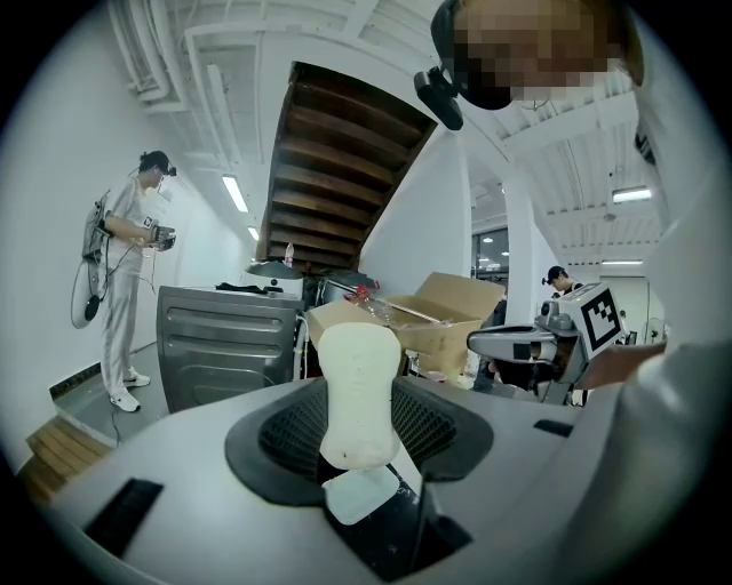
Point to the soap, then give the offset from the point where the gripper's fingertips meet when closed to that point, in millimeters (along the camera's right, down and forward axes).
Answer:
[358, 389], offset (-12, 3, -19)

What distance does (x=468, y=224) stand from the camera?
1115mm

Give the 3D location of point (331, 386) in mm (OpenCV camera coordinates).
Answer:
(-20, 56, 92)

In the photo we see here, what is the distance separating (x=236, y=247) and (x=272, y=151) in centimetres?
312.7

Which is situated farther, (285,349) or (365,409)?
(285,349)

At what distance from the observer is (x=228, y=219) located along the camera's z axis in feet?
9.283

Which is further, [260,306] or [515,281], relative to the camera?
[515,281]

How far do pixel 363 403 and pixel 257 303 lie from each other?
563 mm

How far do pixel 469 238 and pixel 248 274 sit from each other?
1.695 metres

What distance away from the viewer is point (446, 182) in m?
1.248

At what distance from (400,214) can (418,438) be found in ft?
6.675

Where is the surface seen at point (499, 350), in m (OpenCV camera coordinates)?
(0.161, 0.070, 0.170)

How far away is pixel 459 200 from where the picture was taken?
1.135m

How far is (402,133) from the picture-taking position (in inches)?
49.49

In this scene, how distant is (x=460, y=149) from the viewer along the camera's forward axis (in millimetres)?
1121

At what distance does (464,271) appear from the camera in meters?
1.098

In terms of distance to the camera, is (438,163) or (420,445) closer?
(420,445)

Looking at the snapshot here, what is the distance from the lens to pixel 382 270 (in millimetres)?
2085
